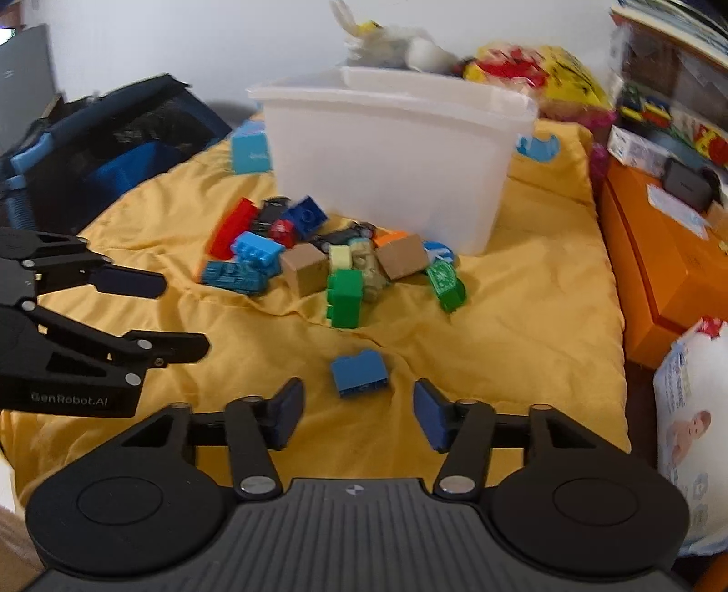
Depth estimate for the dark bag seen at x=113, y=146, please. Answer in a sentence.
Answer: Its depth is about 59.9 centimeters.
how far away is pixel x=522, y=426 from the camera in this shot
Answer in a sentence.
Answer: The depth is 8.0 centimeters.
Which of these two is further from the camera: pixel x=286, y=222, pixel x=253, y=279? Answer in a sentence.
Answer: I think pixel x=286, y=222.
